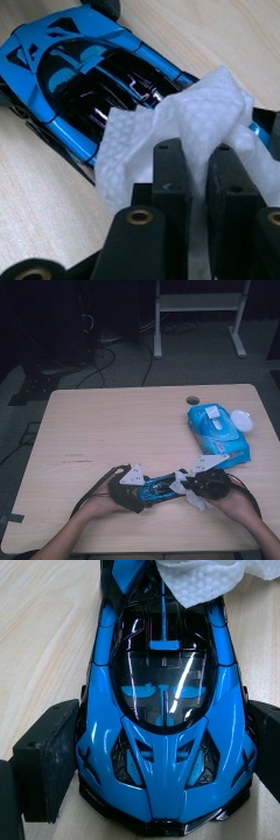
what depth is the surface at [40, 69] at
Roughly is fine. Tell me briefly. 15 centimetres.
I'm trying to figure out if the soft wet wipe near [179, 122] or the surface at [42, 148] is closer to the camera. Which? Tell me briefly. Closer: the soft wet wipe near [179, 122]
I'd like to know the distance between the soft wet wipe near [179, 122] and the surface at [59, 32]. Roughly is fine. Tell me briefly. I get 10 centimetres.
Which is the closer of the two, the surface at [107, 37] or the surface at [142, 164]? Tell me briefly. The surface at [142, 164] is nearer.
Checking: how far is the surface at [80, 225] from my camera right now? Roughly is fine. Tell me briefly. Roughly 14 centimetres from the viewpoint.
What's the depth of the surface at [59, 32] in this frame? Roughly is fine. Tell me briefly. 16 centimetres from the camera.
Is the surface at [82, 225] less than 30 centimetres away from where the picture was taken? Yes
